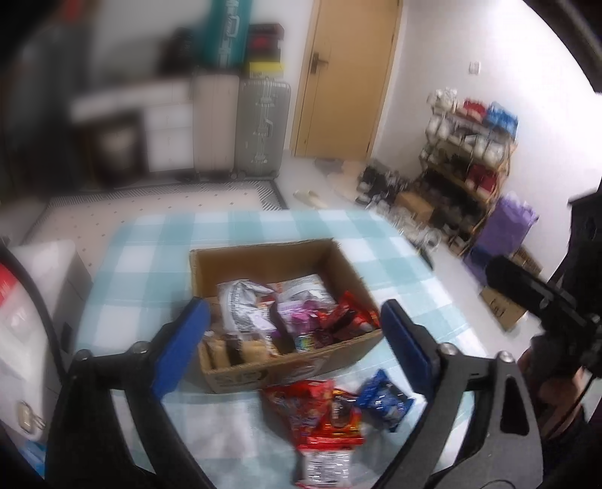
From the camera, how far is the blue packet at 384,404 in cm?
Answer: 20.7 centimeters
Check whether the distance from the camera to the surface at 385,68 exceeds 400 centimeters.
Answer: no
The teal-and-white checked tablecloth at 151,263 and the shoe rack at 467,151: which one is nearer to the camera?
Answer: the teal-and-white checked tablecloth
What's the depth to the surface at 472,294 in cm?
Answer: 106.6 centimeters
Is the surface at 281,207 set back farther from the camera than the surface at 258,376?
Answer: yes
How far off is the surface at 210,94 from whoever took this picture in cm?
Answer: 120.4 centimeters
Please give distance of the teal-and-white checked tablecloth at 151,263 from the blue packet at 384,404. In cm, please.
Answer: 42.7 centimeters
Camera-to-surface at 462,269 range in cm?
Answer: 123.7 centimeters
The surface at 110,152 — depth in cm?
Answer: 115.3 centimeters
